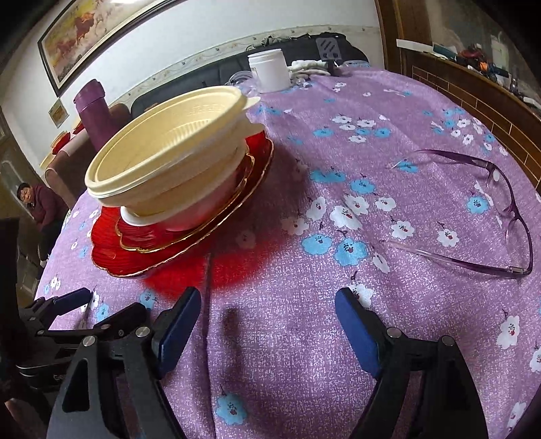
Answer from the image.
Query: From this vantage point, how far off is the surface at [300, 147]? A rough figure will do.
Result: 21 centimeters.
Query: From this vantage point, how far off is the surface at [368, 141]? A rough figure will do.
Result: 21 centimeters.
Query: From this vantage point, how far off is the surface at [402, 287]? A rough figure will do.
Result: 11 centimeters.
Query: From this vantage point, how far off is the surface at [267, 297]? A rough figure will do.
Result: 13 centimeters.
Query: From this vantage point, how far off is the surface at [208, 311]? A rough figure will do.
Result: 13 centimeters.
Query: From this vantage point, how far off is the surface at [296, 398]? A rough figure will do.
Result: 9 centimeters.
